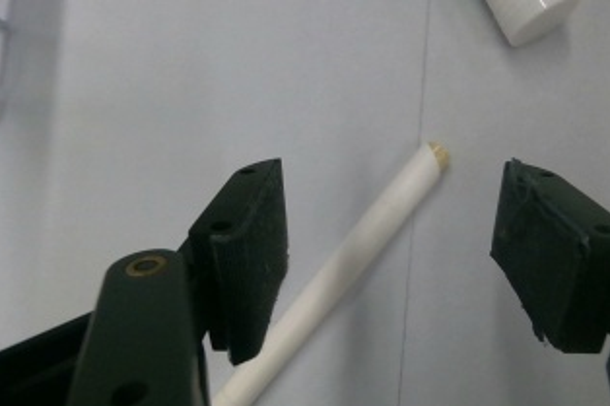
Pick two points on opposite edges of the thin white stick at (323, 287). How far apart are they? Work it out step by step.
Physical size: about 1.2 cm
Edges: (311, 278), (337, 299)
Apparent size = sqrt((337 - 311)^2 + (299 - 278)^2) = 33 px
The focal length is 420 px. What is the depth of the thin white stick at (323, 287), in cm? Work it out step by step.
Depth = focal length * physical size / apparent size = 420 * 1.2 / 33 = 15.3 cm
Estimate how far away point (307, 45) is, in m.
0.168
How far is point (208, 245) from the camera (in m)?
0.079
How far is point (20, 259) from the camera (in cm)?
17.2
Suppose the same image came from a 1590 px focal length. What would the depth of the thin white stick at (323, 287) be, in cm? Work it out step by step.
Depth = focal length * physical size / apparent size = 1590 * 1.2 / 33 = 57.8 cm
